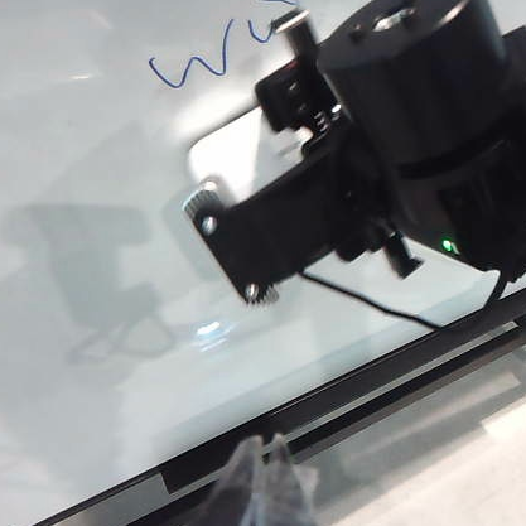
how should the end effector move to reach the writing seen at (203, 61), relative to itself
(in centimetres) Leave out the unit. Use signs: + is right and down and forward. (-6.6, -0.1, 29.4)
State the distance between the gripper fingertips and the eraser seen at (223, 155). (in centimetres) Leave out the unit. 32.5
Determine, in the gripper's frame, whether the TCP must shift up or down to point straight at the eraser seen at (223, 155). down
